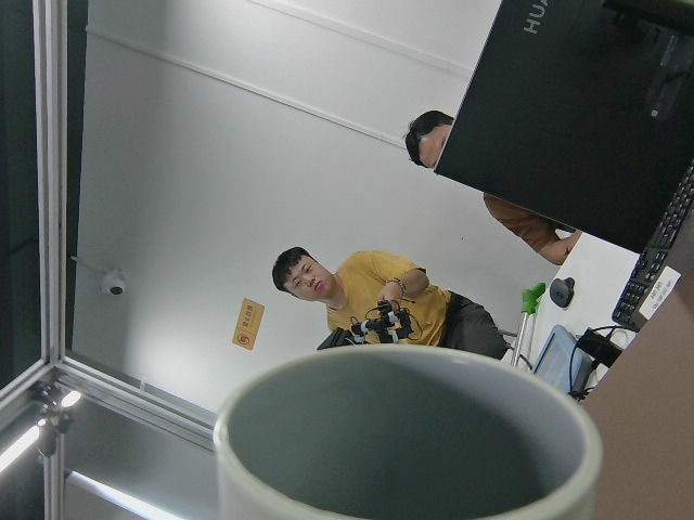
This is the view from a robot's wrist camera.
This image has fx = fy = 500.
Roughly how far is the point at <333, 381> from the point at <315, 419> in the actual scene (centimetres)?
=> Looks like 1.2 centimetres.
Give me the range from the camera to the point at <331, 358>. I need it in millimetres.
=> 153 millimetres or so.
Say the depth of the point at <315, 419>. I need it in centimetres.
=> Roughly 15.1 centimetres.
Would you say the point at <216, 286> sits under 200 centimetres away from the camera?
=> No.
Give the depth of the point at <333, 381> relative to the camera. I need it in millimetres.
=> Its depth is about 153 millimetres.
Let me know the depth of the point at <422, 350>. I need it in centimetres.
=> It's roughly 15.4 centimetres from the lens.
